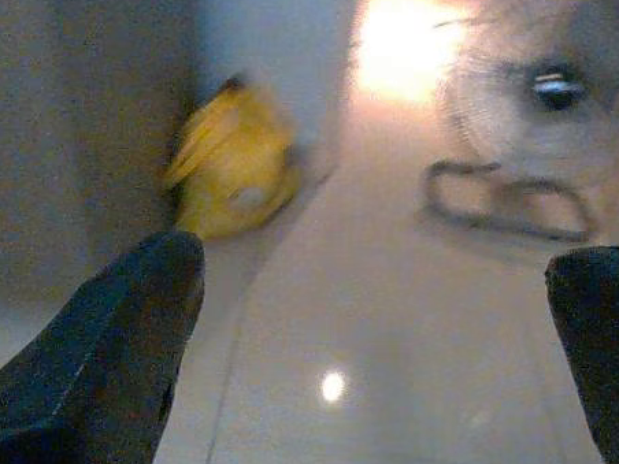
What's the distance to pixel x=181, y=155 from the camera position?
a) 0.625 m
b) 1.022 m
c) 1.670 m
b
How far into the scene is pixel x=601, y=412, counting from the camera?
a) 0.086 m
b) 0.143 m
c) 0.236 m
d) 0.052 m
a
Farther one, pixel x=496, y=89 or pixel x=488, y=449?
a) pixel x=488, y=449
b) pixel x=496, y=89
b
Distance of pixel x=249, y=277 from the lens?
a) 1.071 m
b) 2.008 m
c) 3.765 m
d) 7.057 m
a
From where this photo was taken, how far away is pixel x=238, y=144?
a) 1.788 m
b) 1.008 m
b
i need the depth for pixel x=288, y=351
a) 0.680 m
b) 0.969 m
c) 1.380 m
b
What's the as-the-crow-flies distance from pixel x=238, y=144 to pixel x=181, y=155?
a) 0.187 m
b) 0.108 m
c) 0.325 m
b
